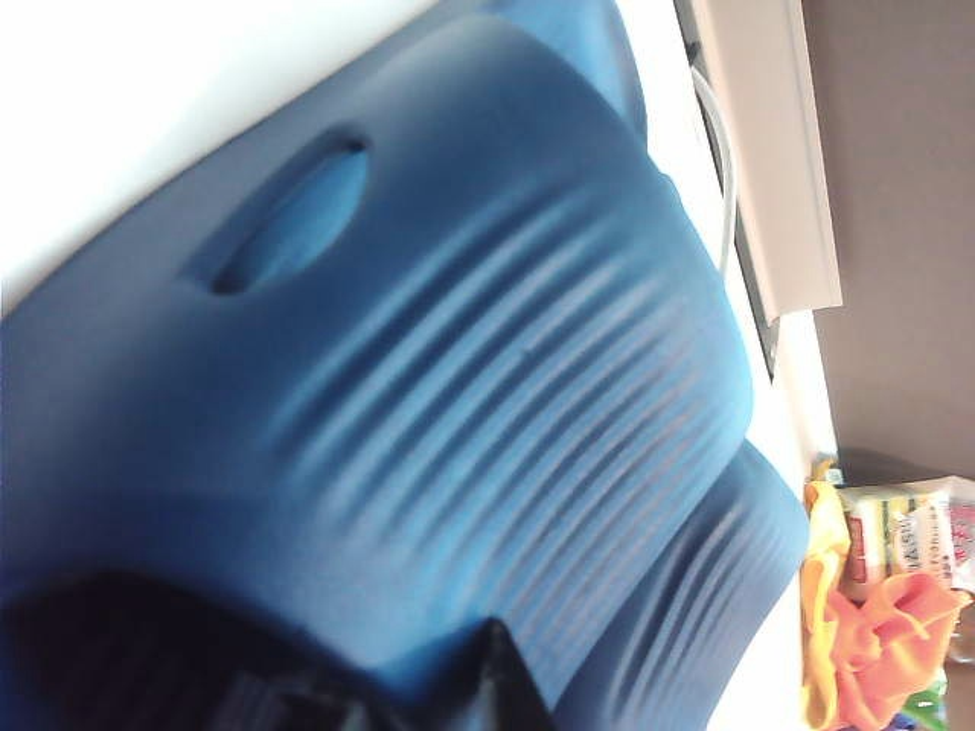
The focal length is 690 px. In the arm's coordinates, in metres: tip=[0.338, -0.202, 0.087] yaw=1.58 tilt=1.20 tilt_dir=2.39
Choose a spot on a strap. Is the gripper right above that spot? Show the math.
Strap: pixel (503, 351)
Going straight down, the gripper lands at: (424, 643)
Error right in the picture ≈ 0.001 m
Error up in the picture ≈ 0.041 m
Picture right, in the arm's axes = (cos(yaw), sin(yaw)) = (cos(1.58), sin(1.58)) = (-0.009, 1.000)
Picture up, in the arm's axes = (-sin(yaw), cos(yaw)) = (-1.000, -0.009)
Move = error right × picture right + error up × picture up = 0.001 × (-0.009, 1.000) + 0.041 × (-1.000, -0.009) = (-0.041, 0.001) m
Goal = tip + move = (0.338, -0.202) + (-0.041, 0.001) = (0.297, -0.201) m
Distance to move = √((-0.041)² + 0.001²) = 0.041 m
Lined up (within 0.02 m)? 0.041 ≥ 0.02, so no
